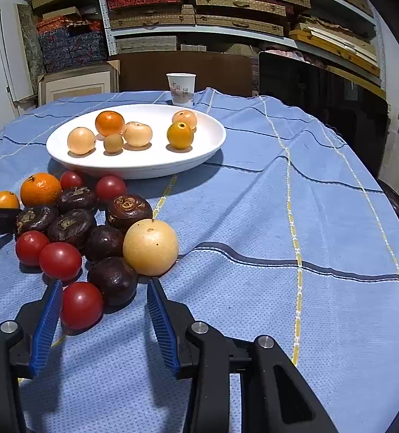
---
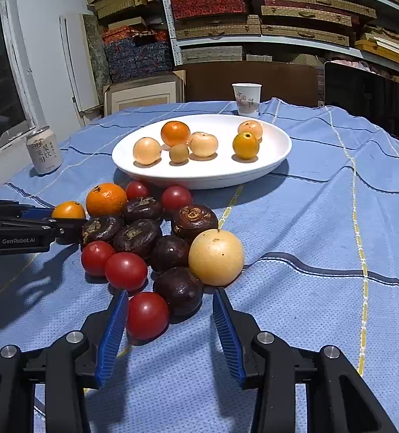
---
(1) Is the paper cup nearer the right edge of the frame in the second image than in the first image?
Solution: yes
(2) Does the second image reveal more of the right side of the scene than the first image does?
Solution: no
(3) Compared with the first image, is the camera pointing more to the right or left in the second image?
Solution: left
